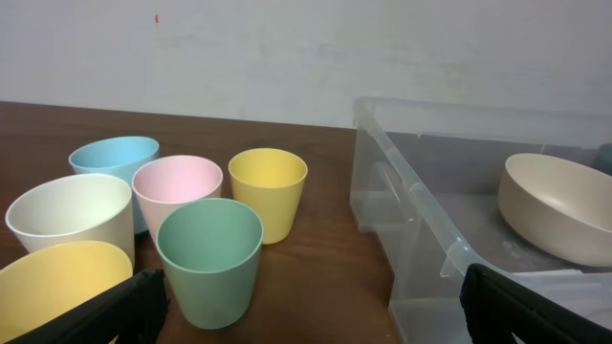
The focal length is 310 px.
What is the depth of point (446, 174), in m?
0.417
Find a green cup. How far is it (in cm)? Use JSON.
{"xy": [208, 238], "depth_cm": 26.9}
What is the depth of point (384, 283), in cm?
30.9
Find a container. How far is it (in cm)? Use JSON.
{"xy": [434, 148], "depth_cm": 39.5}
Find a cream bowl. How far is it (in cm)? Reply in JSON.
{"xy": [556, 192], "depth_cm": 38.1}
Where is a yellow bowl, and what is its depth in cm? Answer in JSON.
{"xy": [73, 270], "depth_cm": 20.7}
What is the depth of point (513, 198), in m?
0.342
